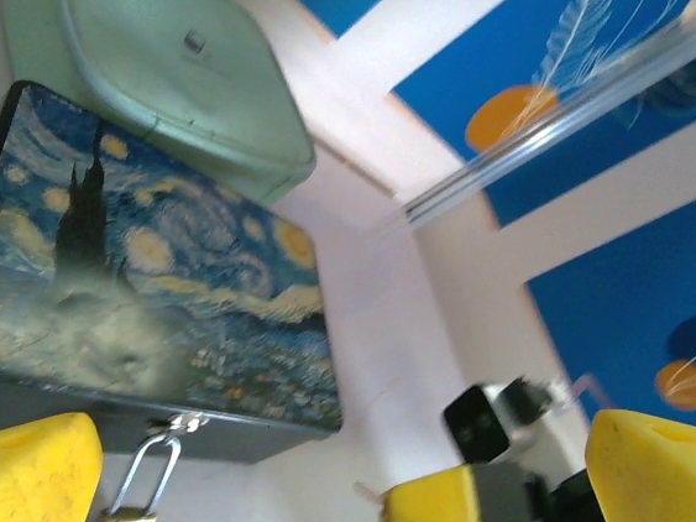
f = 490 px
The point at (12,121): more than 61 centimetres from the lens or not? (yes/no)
no
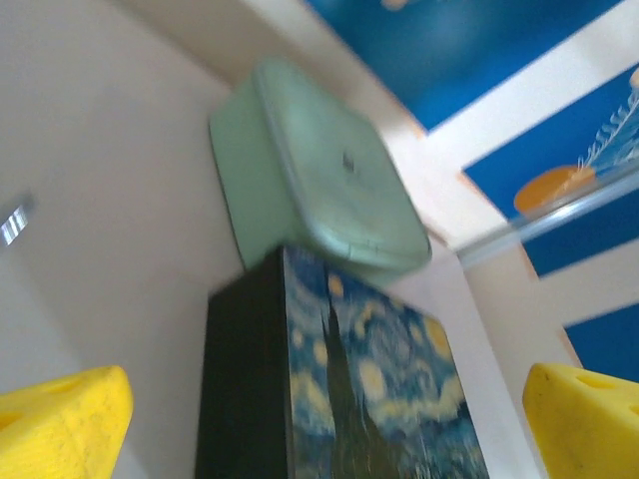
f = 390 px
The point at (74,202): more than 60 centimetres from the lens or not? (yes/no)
no
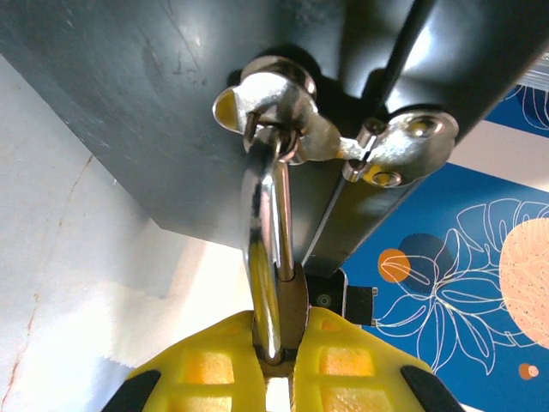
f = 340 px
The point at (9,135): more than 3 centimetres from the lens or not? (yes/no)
yes
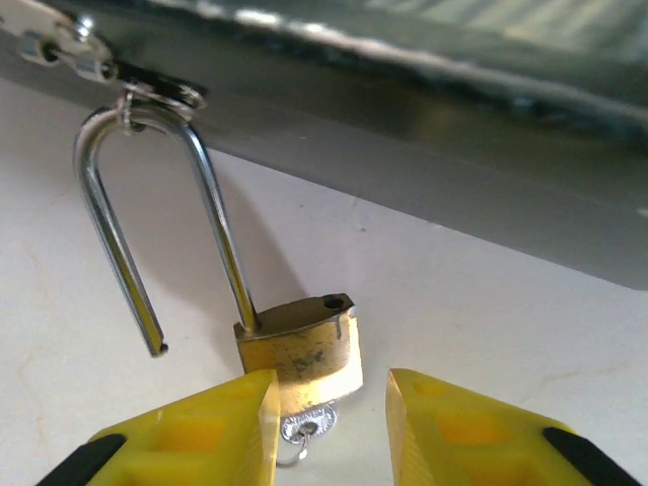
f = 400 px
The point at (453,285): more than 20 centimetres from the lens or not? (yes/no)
no
